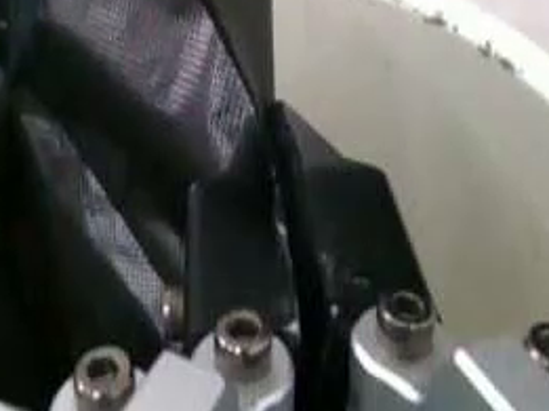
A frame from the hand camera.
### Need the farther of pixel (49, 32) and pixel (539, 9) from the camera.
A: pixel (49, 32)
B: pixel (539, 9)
B

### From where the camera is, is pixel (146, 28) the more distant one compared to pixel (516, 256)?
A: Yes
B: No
B

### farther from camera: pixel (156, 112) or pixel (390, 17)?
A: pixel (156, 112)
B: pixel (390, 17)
B

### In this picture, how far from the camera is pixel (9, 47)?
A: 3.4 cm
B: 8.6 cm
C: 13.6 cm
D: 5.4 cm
C

